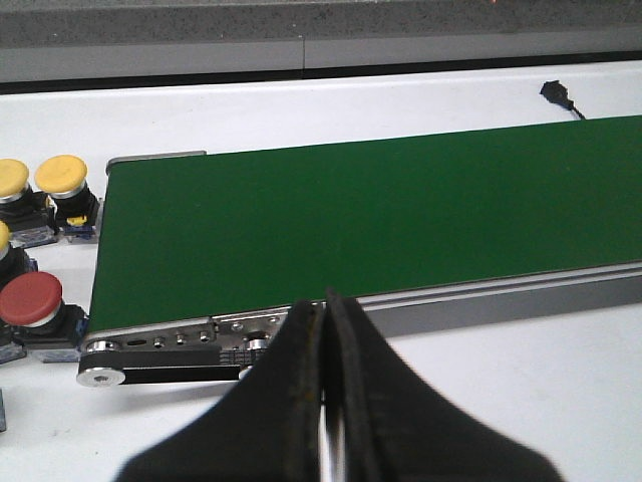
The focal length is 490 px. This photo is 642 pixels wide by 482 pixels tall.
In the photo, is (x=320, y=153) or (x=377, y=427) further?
(x=320, y=153)

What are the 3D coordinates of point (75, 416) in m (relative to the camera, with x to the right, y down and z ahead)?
(-0.171, 0.137, 0.345)

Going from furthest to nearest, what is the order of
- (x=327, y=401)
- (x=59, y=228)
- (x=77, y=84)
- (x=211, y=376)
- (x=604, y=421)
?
1. (x=77, y=84)
2. (x=59, y=228)
3. (x=604, y=421)
4. (x=211, y=376)
5. (x=327, y=401)

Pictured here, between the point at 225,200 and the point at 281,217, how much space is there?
0.154 ft

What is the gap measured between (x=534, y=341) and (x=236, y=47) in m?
0.417

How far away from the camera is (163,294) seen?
1.076 ft

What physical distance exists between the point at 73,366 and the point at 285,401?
0.353 metres

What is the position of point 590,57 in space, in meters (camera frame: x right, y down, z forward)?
(0.342, -0.205, 0.632)

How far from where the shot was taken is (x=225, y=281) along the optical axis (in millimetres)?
336

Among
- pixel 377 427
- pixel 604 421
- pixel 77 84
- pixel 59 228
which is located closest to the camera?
pixel 377 427

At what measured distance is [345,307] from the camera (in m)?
0.111

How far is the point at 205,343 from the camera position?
1.072 feet

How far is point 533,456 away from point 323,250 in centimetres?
29.6

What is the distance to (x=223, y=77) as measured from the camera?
22.74 inches

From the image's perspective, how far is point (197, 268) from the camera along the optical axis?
342mm

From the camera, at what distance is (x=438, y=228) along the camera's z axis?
1.217ft

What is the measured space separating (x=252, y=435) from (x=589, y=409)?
1.229 feet

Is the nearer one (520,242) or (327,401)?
(327,401)

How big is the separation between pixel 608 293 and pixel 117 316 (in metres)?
0.365

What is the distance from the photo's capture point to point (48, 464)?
32.6 centimetres

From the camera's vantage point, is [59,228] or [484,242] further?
[59,228]

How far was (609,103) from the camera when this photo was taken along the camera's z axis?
57.5 cm

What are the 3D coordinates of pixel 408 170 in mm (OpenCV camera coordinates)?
(72, -40, 407)
